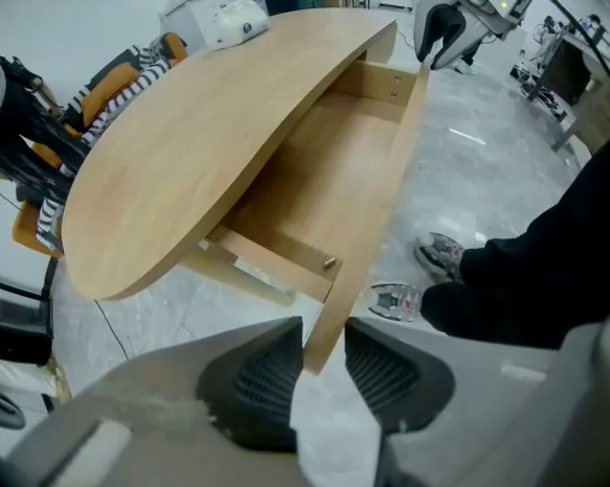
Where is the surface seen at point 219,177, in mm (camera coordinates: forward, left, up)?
(118, 61, 46)

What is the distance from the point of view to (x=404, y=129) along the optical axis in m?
0.123

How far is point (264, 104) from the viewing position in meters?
0.139

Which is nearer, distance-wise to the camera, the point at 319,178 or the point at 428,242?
the point at 319,178

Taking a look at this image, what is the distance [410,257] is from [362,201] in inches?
15.77

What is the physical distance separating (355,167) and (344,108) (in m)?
0.136

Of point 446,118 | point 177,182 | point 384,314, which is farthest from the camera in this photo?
point 446,118

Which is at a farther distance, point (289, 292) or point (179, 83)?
point (289, 292)

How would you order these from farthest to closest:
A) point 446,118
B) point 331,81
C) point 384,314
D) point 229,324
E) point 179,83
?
point 446,118, point 229,324, point 384,314, point 179,83, point 331,81

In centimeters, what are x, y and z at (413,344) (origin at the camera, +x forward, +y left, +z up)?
(6.5, -4.5, -4.4)

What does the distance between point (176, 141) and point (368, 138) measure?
23.6 centimetres

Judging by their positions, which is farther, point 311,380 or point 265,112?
point 311,380

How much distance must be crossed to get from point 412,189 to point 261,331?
2.156 ft

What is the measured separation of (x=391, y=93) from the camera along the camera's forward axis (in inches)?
8.91

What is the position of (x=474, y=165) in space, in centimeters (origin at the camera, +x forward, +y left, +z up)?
(53.7, -71.2, 31.8)

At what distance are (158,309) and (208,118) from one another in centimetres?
73.5

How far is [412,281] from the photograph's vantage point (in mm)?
474

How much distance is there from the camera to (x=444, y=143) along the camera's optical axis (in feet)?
1.941

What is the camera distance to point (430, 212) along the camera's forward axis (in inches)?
20.59

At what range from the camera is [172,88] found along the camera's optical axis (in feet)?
0.710

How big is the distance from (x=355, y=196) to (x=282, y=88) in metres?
0.141

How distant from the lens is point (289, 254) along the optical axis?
188 mm

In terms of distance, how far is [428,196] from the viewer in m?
0.539
